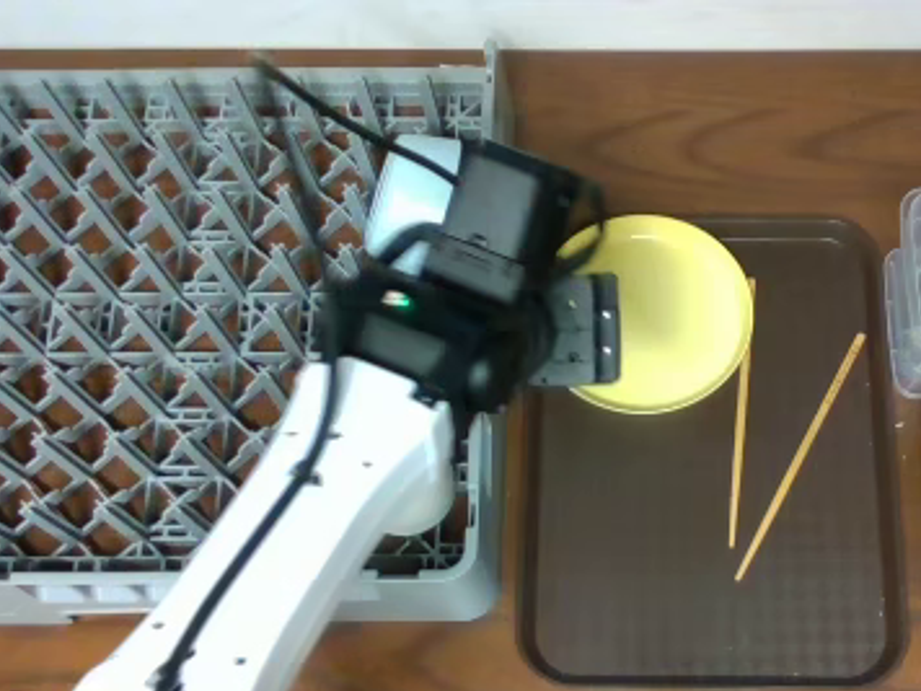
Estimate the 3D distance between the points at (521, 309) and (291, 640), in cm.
23.3
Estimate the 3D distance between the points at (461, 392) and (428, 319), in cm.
3.5
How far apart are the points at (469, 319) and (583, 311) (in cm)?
17.3
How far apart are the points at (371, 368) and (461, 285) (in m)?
0.085
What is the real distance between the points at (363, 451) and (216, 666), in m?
0.103
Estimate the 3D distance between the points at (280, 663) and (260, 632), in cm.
2.0
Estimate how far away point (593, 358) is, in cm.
68.5
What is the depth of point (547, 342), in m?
0.659
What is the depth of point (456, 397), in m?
0.519
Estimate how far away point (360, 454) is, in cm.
48.0
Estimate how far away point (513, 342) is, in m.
0.540
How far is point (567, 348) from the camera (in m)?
0.687
